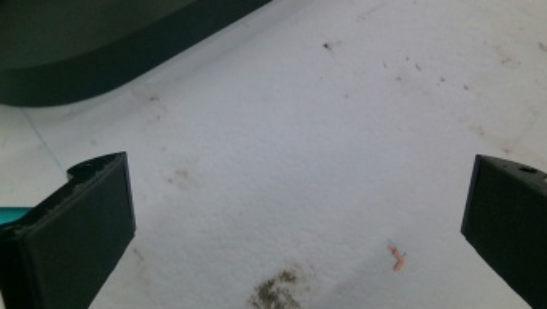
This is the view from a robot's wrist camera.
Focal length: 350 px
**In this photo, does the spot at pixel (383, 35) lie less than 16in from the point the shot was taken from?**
Yes

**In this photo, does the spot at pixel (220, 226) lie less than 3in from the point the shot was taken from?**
No

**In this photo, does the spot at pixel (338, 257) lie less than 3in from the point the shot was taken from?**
No

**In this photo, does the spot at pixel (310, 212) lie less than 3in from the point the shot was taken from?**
No

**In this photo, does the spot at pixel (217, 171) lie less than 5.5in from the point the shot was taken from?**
No

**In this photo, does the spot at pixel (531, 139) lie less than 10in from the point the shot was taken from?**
Yes

